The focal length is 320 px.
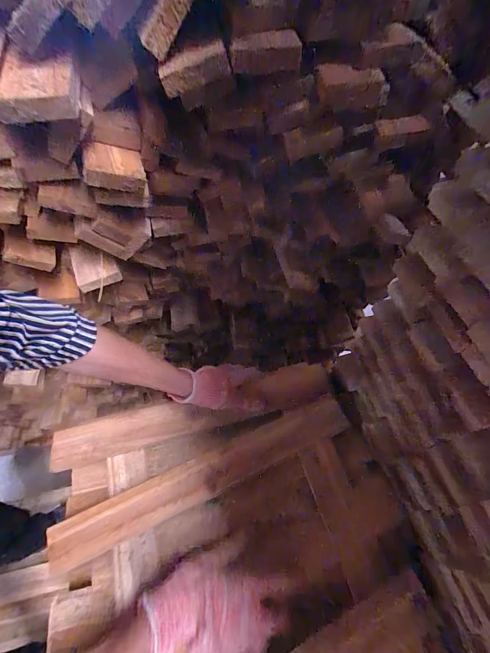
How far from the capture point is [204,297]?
671mm

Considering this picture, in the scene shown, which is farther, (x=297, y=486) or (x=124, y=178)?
(x=297, y=486)

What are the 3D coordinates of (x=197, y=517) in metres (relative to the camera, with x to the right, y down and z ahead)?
(-0.072, 0.295, 0.486)

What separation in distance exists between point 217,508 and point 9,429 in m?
0.95

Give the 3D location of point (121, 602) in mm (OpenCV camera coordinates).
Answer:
(-170, 379, 435)

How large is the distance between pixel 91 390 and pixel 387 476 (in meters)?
0.80

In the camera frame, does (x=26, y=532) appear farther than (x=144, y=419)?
Yes

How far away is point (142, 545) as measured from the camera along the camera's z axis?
0.45 metres

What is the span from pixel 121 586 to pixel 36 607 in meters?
0.56

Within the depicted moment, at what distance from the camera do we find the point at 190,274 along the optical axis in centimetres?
62.1

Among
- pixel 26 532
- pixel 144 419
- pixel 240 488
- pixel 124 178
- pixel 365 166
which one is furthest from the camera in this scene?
pixel 26 532

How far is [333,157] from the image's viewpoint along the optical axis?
403 mm

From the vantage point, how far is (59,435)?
52.9 centimetres

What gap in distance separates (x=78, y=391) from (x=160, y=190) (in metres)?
0.71

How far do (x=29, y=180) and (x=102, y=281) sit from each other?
0.16m

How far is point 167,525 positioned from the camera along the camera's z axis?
1.568 feet

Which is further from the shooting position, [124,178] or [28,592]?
[28,592]

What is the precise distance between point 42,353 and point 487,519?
1.552 ft

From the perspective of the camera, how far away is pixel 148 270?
1.998 ft

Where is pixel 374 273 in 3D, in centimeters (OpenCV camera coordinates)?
(23.7, -9.8, 57.8)

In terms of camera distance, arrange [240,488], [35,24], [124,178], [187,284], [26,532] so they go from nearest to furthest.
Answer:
1. [35,24]
2. [124,178]
3. [240,488]
4. [187,284]
5. [26,532]

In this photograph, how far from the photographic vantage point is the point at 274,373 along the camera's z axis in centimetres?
57.0

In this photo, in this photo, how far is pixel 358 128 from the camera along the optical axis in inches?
14.33
